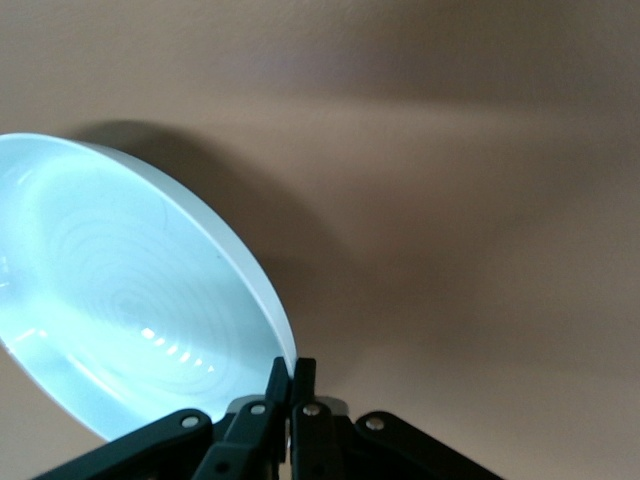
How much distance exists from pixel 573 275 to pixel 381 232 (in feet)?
0.24

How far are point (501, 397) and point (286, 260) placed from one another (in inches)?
4.80

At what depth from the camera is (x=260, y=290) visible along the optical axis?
0.466 ft

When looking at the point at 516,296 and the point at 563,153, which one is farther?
the point at 516,296

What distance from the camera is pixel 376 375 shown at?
20.0cm

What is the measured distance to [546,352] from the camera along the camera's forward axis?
6.44 inches

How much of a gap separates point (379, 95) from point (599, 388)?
15.5 cm

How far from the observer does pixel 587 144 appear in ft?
0.39

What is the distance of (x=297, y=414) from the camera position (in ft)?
0.38

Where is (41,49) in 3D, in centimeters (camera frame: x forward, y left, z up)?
(15.6, 11.4, 7.8)

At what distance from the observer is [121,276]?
176mm

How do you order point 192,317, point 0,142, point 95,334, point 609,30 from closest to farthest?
point 609,30
point 0,142
point 192,317
point 95,334

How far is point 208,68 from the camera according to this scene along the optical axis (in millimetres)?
141

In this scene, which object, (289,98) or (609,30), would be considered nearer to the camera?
(609,30)

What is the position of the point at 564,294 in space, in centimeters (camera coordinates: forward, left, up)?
(14.7, -9.3, -2.0)

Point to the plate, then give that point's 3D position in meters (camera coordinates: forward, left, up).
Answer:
(121,291), at (0.180, 0.094, -0.023)

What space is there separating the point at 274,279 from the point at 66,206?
0.310ft

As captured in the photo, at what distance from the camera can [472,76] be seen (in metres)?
0.12
